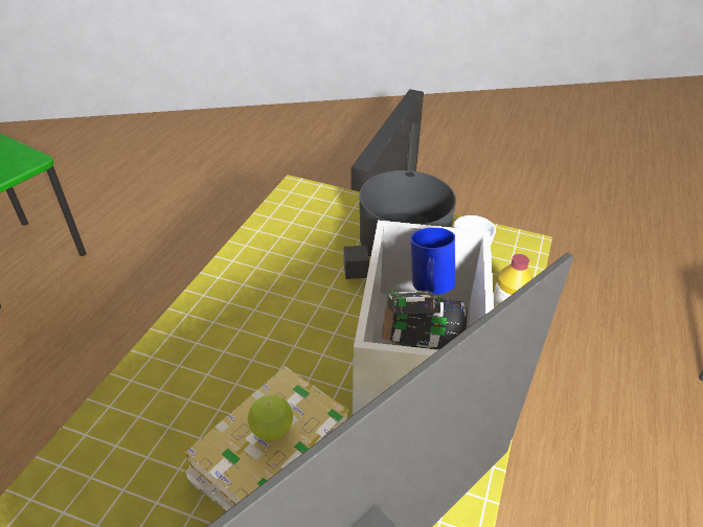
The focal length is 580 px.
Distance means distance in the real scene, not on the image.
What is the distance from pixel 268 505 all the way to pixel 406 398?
13.0 centimetres

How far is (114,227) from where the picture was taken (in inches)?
106.08

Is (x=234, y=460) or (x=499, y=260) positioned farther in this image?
(x=499, y=260)

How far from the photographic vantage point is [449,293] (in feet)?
3.658

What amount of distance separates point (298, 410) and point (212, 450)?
129 millimetres

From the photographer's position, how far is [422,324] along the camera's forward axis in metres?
0.947

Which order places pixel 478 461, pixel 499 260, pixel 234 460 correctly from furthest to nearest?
pixel 499 260, pixel 234 460, pixel 478 461

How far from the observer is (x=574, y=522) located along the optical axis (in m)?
1.662

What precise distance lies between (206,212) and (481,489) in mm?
2208

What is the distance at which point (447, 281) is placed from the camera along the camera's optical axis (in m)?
0.967

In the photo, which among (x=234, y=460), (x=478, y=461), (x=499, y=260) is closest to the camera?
(x=478, y=461)

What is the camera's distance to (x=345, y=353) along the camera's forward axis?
102.8 cm

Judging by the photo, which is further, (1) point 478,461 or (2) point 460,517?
(2) point 460,517

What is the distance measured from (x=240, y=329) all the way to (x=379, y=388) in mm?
321

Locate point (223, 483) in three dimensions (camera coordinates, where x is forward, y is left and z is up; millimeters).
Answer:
(779, 168, -290)

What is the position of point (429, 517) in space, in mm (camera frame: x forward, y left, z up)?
(686, -93, -301)

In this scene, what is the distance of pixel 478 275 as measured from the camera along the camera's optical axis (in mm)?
1019

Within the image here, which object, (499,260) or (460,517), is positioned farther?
(499,260)

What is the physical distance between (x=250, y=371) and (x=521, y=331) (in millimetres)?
559

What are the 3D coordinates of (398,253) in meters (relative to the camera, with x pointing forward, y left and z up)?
(1.069, -0.086, 0.018)

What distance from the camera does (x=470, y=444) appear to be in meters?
0.649

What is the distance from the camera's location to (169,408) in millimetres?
945

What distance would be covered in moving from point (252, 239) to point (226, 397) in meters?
0.408
